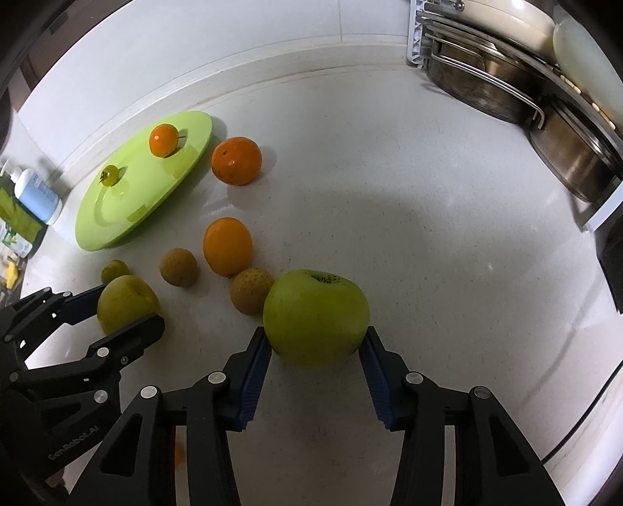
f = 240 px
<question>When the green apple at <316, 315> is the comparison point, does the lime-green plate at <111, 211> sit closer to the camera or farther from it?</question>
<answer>Farther.</answer>
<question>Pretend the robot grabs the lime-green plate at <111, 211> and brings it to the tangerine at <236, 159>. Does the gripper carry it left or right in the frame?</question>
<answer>Right.</answer>
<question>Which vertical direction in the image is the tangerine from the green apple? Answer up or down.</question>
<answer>Up.</answer>
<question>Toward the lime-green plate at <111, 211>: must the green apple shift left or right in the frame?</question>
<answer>Left.</answer>
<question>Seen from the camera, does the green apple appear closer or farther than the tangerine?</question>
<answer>Closer.</answer>
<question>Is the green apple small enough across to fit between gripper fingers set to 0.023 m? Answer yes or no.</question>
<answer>No.</answer>
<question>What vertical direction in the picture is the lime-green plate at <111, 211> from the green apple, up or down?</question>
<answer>Up.</answer>
